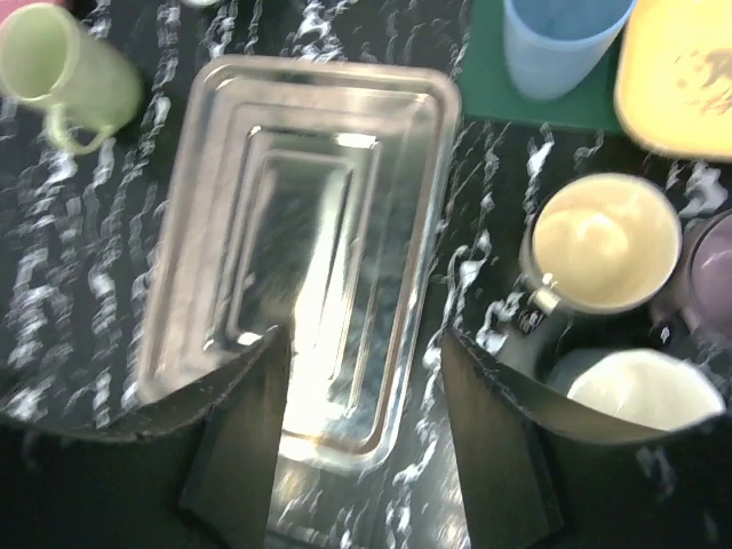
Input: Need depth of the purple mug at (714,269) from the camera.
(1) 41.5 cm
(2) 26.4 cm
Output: 2
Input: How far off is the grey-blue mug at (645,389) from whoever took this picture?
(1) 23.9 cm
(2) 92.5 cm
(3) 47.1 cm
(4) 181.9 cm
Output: 1
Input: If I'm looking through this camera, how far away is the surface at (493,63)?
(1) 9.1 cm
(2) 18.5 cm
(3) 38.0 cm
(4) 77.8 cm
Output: 3
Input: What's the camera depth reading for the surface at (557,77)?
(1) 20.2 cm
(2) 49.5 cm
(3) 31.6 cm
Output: 3
